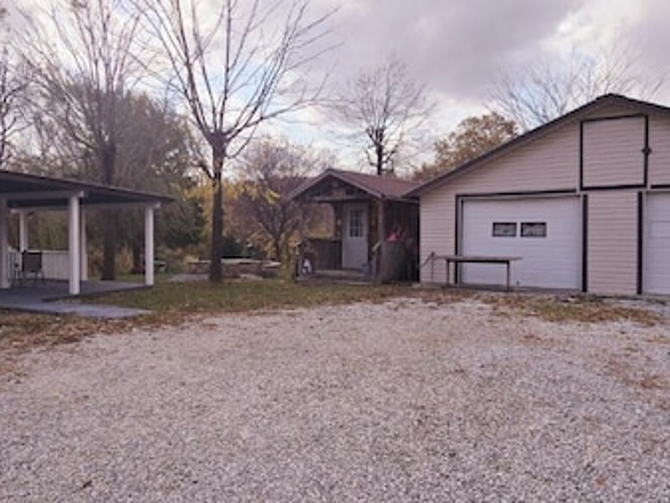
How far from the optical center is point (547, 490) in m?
2.95

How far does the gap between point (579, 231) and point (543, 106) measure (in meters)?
15.2

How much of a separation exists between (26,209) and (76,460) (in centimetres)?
1494

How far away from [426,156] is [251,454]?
87.4 ft

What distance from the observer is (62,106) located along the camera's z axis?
1690cm

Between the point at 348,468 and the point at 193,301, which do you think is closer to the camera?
the point at 348,468

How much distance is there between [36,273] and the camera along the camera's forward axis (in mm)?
14844

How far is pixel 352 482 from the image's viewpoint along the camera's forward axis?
10.0ft

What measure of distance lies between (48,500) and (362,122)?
2587 centimetres

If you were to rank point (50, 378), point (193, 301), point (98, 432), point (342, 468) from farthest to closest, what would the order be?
1. point (193, 301)
2. point (50, 378)
3. point (98, 432)
4. point (342, 468)

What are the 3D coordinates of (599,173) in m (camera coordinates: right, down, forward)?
(6.08, -1.79, 12.40)

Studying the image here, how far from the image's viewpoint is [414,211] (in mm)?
17903

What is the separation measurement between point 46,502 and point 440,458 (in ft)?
7.48

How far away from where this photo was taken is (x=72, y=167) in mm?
18011

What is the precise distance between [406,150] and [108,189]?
61.3 ft

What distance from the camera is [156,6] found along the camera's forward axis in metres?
16.1

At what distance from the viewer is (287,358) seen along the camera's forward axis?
616cm

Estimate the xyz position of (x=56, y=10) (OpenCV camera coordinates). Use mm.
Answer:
(-8868, -7639, 16775)

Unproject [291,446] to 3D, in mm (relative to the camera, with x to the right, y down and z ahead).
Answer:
(-302, 1320, 3587)

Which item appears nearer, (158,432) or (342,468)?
(342,468)

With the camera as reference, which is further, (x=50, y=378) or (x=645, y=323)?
(x=645, y=323)

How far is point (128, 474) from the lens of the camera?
3.14 metres

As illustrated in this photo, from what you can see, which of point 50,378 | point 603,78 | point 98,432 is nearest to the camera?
point 98,432
